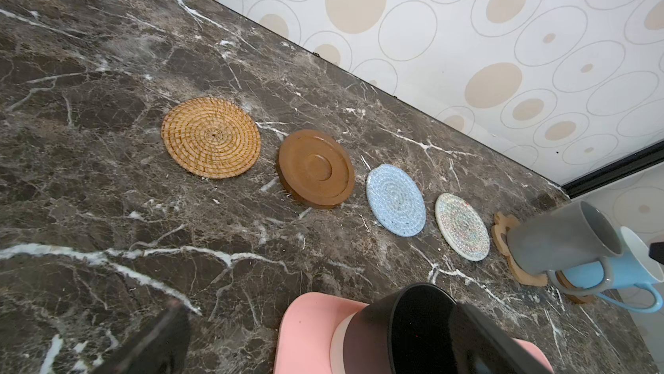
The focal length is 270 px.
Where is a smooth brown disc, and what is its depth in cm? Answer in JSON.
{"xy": [314, 166], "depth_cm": 35.2}
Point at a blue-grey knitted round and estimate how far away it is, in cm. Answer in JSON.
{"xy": [396, 201], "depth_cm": 38.8}
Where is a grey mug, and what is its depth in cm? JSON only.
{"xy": [570, 237], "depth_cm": 37.9}
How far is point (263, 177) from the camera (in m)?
0.317
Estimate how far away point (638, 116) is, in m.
0.577
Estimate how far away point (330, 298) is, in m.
0.266
